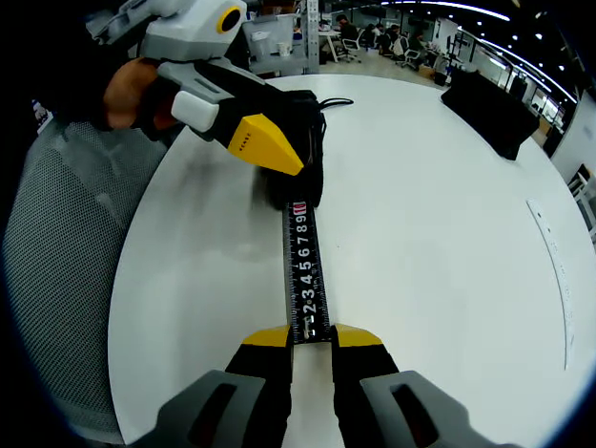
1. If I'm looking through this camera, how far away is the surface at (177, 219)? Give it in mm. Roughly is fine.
184 millimeters
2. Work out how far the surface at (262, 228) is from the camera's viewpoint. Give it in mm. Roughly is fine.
168 millimeters
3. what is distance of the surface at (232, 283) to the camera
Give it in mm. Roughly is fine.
144 millimeters
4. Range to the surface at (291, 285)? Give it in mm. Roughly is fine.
126 millimeters
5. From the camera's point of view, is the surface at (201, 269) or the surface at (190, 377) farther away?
the surface at (201, 269)
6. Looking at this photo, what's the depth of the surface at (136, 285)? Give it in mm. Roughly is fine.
146 millimeters
